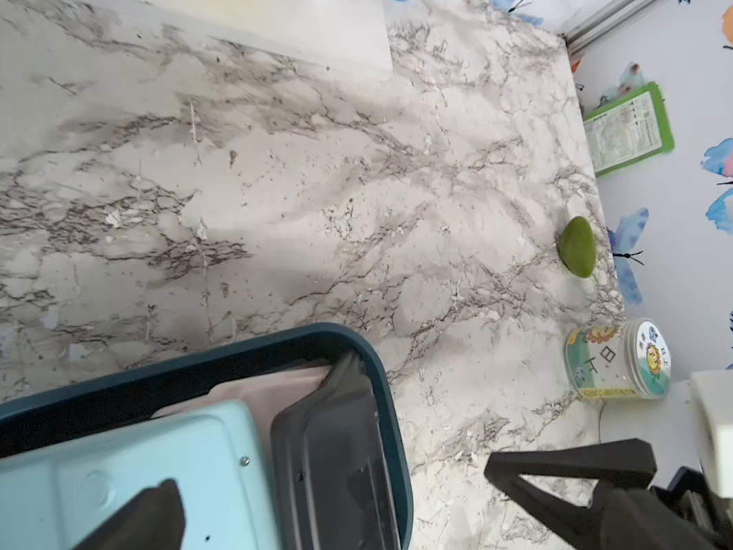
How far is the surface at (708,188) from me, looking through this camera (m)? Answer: 0.621 m
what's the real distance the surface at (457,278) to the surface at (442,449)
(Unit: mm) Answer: 154 mm
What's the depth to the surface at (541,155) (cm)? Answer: 60.9 cm
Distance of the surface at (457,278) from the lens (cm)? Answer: 47.3 cm
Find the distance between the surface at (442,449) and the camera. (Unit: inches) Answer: 16.6 in
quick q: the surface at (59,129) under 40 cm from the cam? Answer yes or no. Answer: Yes
